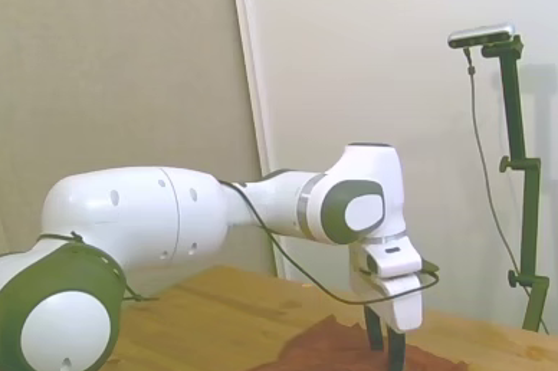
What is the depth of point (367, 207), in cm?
73.3
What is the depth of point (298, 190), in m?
0.76
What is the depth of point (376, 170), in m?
0.77
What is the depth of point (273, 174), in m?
0.82
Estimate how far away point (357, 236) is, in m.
0.73
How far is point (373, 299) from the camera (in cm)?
84.3
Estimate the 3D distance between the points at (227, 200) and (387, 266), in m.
0.26
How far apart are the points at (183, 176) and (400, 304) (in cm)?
35.1
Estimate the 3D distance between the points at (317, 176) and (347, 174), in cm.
4.3
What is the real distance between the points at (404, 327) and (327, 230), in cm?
17.5
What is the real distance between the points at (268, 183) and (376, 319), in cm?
29.3
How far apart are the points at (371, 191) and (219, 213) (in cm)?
23.4
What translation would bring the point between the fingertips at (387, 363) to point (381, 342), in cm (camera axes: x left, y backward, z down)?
0.4, -3.3, -2.3
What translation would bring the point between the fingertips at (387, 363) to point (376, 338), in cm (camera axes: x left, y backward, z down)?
1.4, -2.9, -3.1
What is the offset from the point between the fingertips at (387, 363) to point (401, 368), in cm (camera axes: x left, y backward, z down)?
-1.4, 4.6, -0.5
